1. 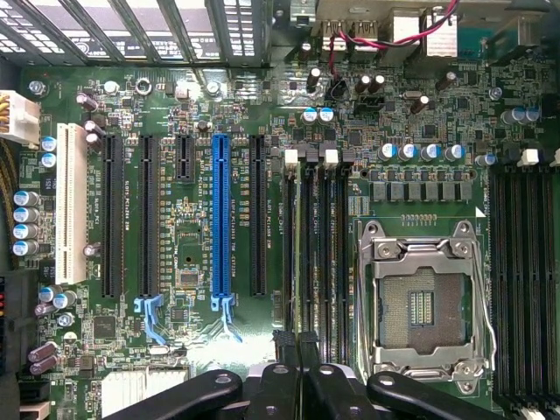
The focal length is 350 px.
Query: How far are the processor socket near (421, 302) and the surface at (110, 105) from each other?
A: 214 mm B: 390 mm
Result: A
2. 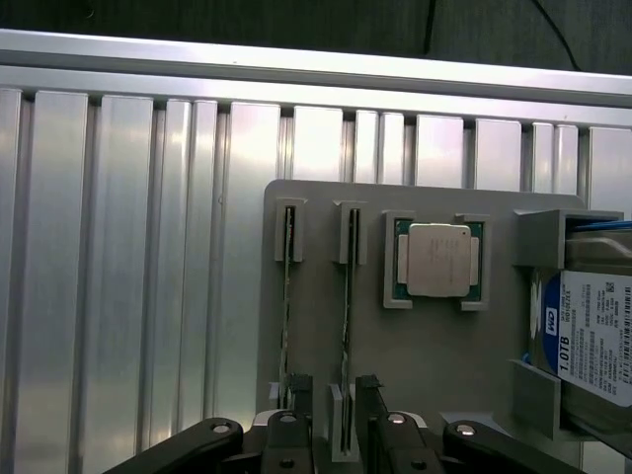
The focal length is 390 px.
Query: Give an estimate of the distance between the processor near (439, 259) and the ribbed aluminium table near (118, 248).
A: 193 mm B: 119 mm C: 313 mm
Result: A
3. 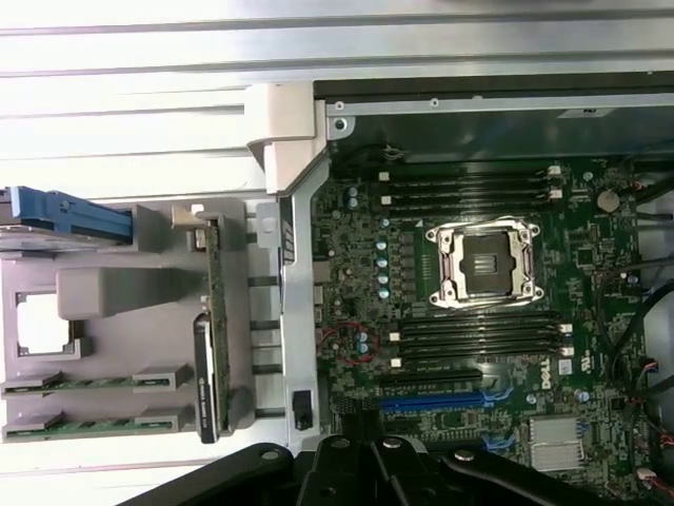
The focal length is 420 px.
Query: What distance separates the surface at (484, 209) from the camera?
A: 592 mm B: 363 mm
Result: B
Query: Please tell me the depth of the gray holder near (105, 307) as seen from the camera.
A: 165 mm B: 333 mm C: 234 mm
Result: C
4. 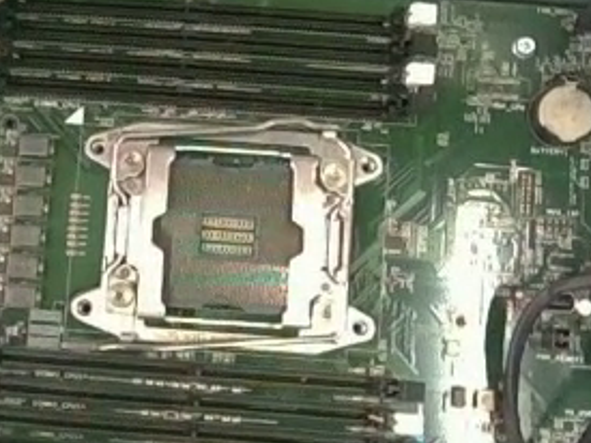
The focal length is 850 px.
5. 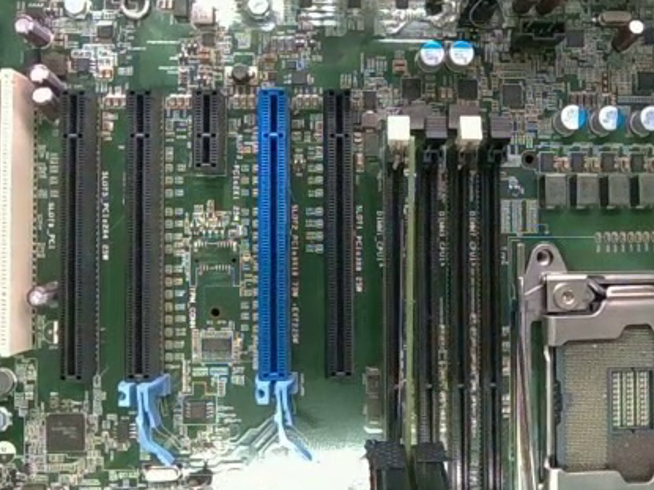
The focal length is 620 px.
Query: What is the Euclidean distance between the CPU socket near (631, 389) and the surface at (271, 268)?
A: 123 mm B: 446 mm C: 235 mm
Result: A
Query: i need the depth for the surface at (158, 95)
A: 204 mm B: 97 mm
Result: A
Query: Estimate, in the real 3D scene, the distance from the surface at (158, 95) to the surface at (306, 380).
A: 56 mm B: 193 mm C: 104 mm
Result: C
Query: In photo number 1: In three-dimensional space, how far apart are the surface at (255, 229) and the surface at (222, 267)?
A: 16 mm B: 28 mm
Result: B
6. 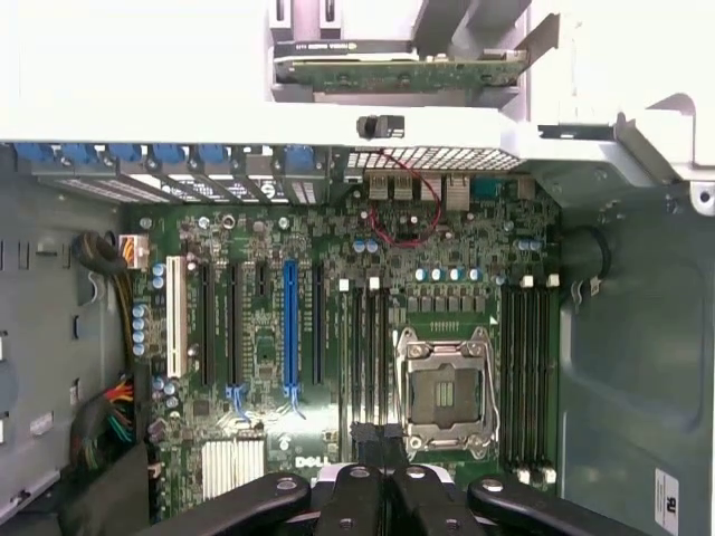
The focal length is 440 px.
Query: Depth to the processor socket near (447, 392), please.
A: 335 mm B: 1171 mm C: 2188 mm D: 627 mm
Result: A
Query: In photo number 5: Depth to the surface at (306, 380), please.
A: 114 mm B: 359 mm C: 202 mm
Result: C
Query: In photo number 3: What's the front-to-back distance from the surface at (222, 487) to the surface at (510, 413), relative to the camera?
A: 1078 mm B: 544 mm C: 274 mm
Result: C
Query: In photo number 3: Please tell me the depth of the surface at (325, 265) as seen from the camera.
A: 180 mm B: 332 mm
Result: B
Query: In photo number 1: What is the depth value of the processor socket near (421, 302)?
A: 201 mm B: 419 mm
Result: A
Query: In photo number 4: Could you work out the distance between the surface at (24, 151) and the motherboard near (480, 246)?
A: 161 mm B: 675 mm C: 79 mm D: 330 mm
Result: A
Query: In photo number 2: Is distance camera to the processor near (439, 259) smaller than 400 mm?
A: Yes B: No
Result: A
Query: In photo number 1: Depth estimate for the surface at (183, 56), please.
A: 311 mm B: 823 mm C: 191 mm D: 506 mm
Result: C
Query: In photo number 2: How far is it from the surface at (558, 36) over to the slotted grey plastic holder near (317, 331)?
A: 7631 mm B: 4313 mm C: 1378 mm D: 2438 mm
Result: C
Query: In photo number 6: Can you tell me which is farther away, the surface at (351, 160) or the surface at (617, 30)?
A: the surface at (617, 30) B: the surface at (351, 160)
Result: A
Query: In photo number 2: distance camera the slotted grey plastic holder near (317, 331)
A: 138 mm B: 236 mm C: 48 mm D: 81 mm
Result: B
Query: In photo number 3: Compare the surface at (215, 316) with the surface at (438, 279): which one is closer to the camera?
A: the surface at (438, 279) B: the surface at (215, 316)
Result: B
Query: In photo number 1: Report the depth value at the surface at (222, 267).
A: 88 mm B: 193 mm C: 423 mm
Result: B
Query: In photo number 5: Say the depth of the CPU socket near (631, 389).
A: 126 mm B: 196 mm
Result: B
